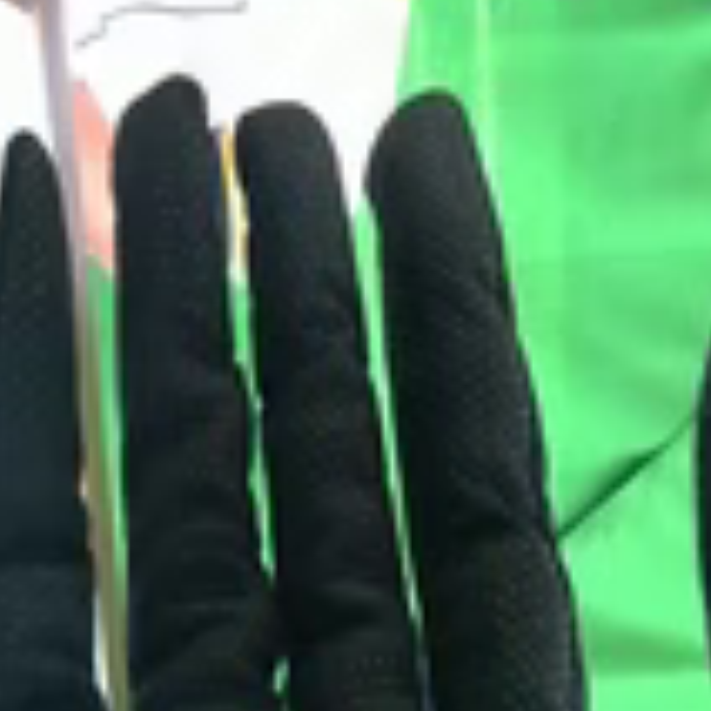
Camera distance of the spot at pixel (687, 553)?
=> Estimated at 153 cm.
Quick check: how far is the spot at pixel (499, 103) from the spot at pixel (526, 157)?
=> Around 8 cm, point to point.
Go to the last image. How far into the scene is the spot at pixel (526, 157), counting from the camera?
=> It's roughly 146 cm from the lens.
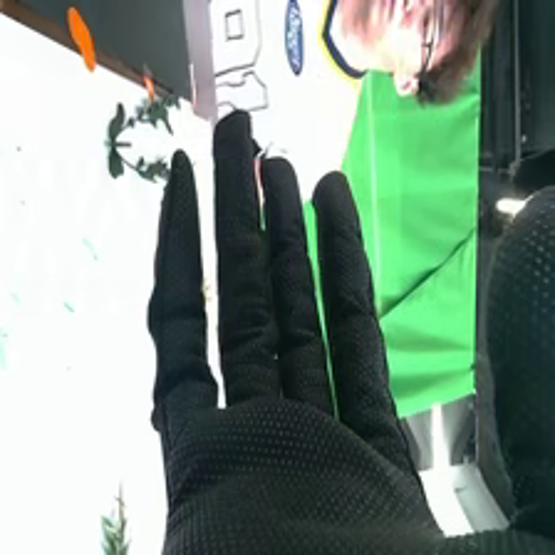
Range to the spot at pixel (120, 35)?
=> 23 cm, roughly.
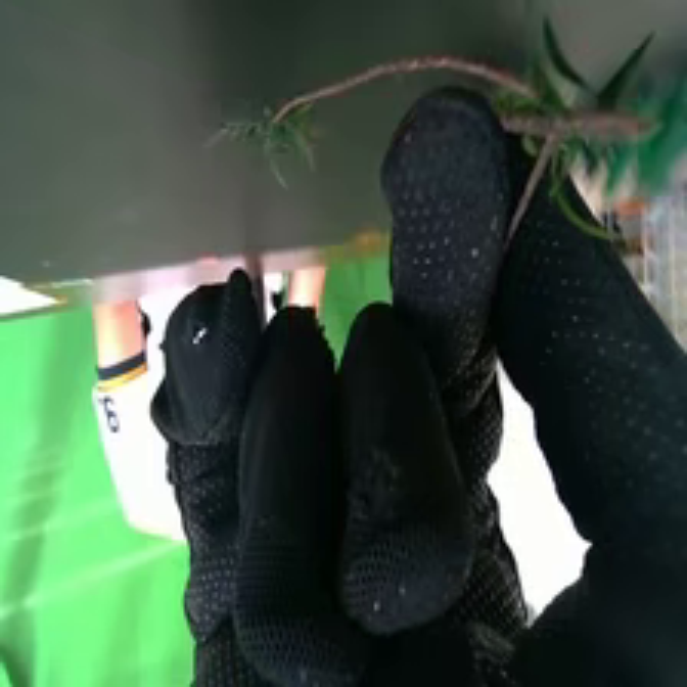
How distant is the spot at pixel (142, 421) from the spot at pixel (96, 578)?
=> They're about 70 cm apart.
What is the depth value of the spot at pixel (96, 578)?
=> The spot at pixel (96, 578) sits about 113 cm away.
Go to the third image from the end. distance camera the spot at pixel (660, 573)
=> Roughly 153 cm from the viewpoint.
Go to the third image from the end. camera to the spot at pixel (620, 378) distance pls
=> Roughly 149 cm.
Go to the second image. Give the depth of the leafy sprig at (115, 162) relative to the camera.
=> Estimated at 21 cm.
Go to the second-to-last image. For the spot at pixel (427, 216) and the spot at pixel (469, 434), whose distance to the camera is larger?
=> I'd go with the spot at pixel (469, 434).
